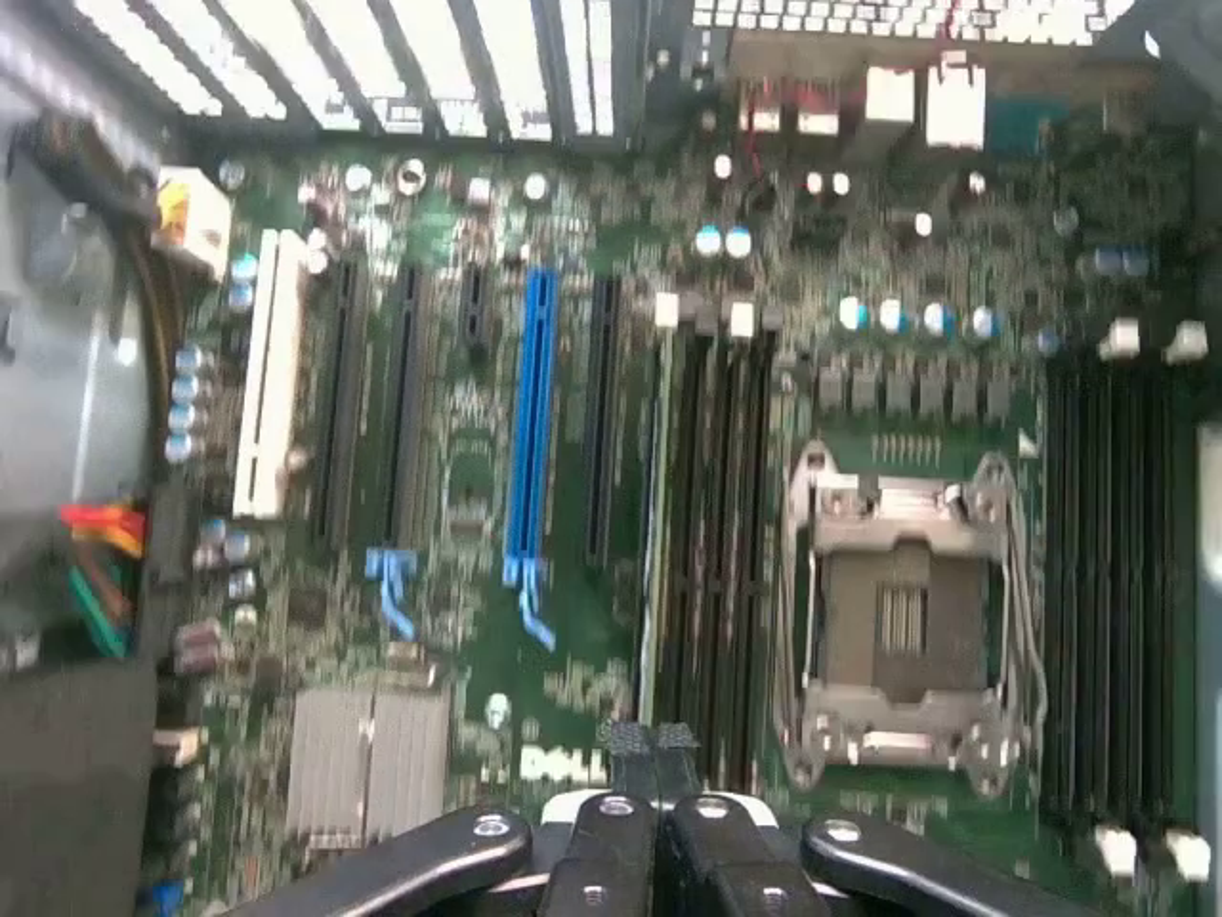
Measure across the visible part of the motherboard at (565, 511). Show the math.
Real span ≈ 30.1 cm
Edge pixels: (205, 511), (1175, 511)
Apparent span = 1175 - 205 = 970 px
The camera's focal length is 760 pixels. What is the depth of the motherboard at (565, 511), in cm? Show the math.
Distance = focal length * real span / apparent span = 760 * 30.1 / 970 = 23.6 cm
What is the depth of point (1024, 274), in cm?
23.9
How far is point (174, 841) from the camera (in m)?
0.22
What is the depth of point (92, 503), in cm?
21.3
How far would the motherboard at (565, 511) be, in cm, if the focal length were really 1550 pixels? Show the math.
Distance = focal length * real span / apparent span = 1550 * 30.1 / 970 = 48.1 cm
